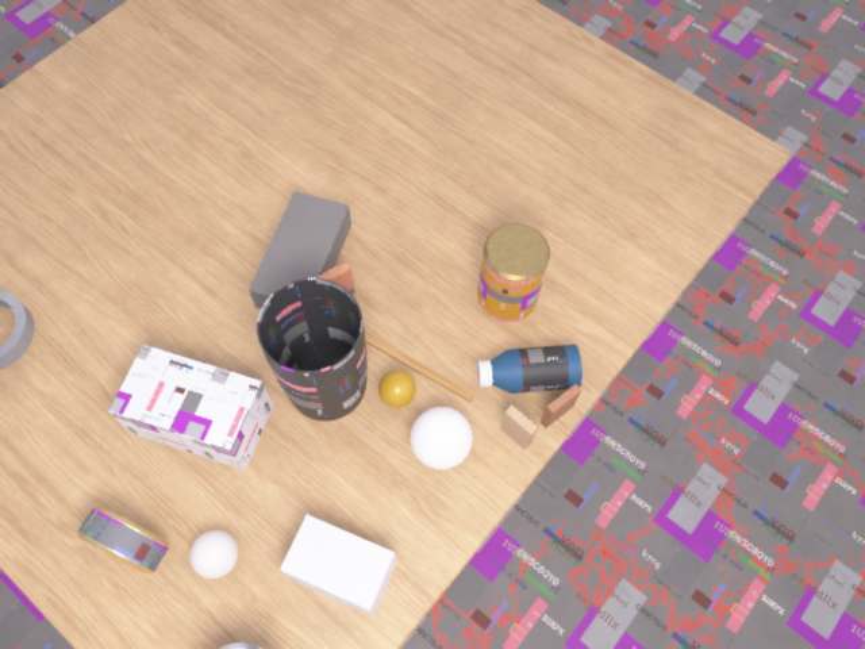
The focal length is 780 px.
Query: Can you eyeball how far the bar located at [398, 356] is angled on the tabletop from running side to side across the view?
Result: roughly 31°
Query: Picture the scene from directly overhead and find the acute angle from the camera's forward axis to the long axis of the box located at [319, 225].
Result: roughly 15°
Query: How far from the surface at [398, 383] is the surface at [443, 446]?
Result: roughly 9.4 cm
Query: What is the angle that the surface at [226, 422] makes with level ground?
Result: roughly 0°
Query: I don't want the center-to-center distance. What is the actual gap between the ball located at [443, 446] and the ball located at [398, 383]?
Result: roughly 2.4 cm
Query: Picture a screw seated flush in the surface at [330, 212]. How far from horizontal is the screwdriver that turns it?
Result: roughly 90°
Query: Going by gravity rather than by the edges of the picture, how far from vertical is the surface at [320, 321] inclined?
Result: roughly 2°
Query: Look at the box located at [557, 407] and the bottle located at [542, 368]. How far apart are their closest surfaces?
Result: roughly 0.7 cm
